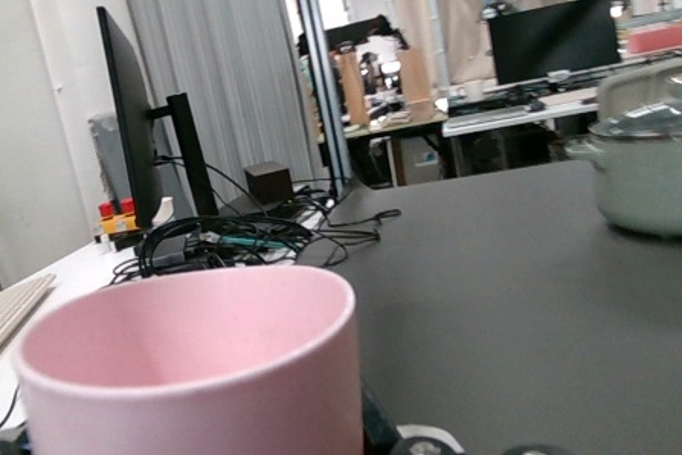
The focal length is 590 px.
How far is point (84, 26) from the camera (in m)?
2.434
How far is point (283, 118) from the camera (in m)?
2.693
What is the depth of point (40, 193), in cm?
251.6
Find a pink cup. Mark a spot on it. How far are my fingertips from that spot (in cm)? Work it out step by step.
Where the fingertips would meet: at (222, 416), depth: about 16.4 cm
Pink cup: at (191, 399), depth: about 8.6 cm
Forward = object depth - fingertip depth = 8.6 - 16.4 = -7.8 cm
Right of the fingertips: about 0.0 cm
Down from the fingertips: about -3.2 cm
Total distance = sqrt(forward^2 + right^2 + down^2) = sqrt((-7.8)^2 + 0.0^2 + (-3.2)^2) = 8.4 cm
